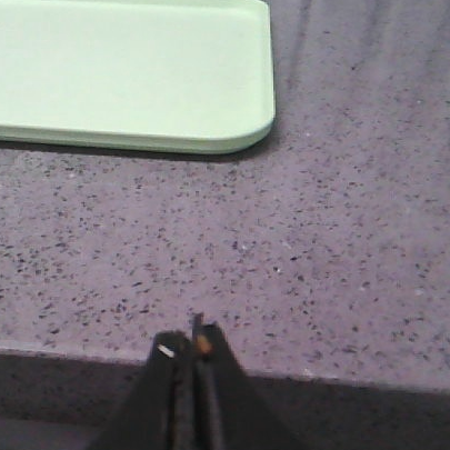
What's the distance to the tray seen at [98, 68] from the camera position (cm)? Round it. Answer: 36 centimetres
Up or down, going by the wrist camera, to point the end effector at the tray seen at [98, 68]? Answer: up
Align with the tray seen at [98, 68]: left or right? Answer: left
